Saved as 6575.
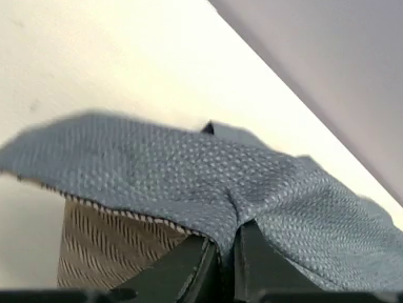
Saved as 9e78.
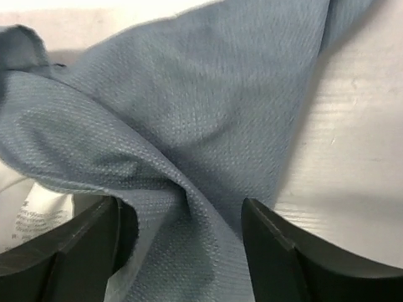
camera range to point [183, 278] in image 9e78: 6.2 in
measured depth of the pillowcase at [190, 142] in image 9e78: 6.8 in
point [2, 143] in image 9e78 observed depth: 6.6 in
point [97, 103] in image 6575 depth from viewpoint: 16.5 in
